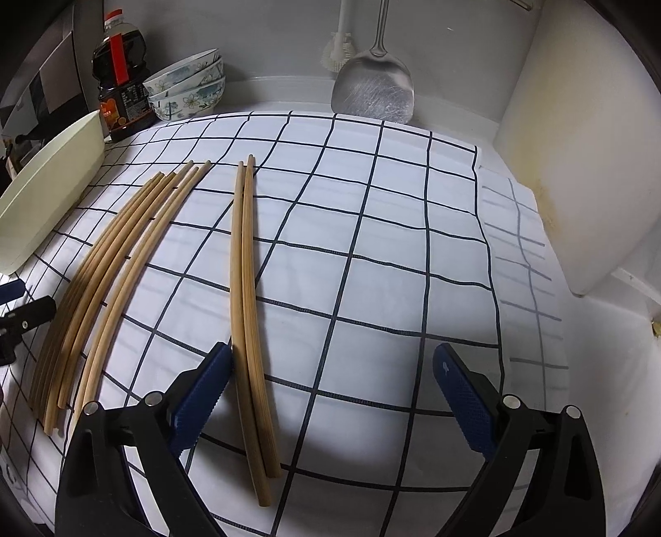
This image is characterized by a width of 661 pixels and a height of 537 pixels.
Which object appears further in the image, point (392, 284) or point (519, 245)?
point (519, 245)

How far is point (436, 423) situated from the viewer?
0.099m

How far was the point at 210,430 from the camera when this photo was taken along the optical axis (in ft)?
0.304

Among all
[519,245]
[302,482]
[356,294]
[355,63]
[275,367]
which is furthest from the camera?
[355,63]

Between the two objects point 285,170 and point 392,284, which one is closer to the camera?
point 392,284

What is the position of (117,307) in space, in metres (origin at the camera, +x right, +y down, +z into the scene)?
(-0.134, 0.016, 0.116)

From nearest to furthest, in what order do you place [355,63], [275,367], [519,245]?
1. [275,367]
2. [519,245]
3. [355,63]

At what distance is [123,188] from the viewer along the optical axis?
18.4 cm

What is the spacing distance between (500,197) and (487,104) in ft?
0.661

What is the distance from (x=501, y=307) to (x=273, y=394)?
13.7 centimetres

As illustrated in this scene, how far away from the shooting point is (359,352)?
118 millimetres

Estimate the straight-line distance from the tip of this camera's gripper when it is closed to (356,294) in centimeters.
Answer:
3.2

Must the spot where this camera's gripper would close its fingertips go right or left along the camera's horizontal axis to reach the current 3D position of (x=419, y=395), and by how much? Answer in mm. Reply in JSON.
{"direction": "right", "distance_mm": 40}

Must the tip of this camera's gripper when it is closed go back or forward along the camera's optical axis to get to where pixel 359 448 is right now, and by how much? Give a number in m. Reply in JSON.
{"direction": "back", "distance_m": 0.036}

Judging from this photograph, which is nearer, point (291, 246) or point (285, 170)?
point (291, 246)

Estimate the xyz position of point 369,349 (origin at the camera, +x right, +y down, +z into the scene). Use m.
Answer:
(0.018, 0.032, 0.119)

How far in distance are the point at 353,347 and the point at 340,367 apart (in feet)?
0.040

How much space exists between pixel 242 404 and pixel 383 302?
86 mm

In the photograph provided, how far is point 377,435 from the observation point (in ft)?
0.318

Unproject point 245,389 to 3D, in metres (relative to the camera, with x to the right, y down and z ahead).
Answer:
(-0.039, 0.048, 0.102)

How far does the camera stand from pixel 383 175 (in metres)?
0.194

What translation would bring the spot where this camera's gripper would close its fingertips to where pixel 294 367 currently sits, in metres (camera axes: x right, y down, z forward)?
(-0.019, 0.003, -0.016)

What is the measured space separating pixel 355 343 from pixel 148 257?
14.6 centimetres

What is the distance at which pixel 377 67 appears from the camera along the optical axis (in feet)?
0.643

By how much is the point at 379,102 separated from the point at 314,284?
21.6 cm

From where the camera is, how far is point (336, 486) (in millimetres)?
83

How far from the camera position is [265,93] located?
29.6cm
